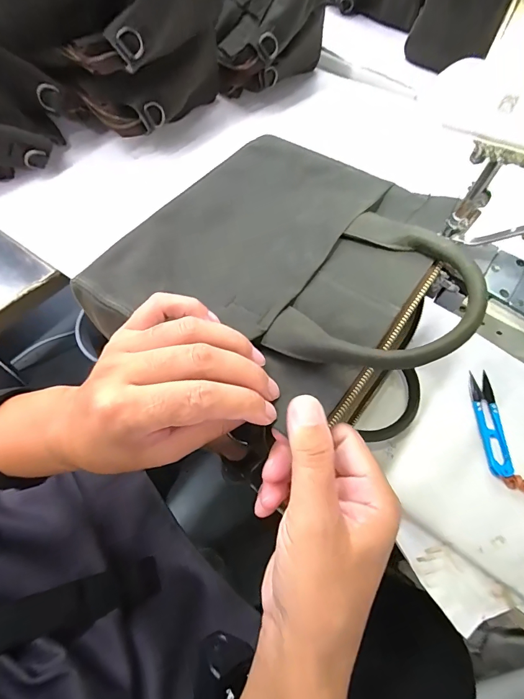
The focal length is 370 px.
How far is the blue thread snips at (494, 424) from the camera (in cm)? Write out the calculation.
Opposite edges: (471, 372), (499, 478)
Physical size ~ 10.1 cm
Apparent size = sqrt((499 - 471)**2 + (478 - 372)**2) = 110 px
Distance from the camera = focal length * physical size / apparent size = 370 * 10.1 / 110 = 34.0 cm
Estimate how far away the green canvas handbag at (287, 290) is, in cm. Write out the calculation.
Opposite edges: (73, 279), (486, 305)
Physical size ~ 29.3 cm
Apparent size = sqrt((486 - 73)**2 + (305 - 279)**2) = 414 px
Distance from the camera = focal length * physical size / apparent size = 370 * 29.3 / 414 = 26.2 cm
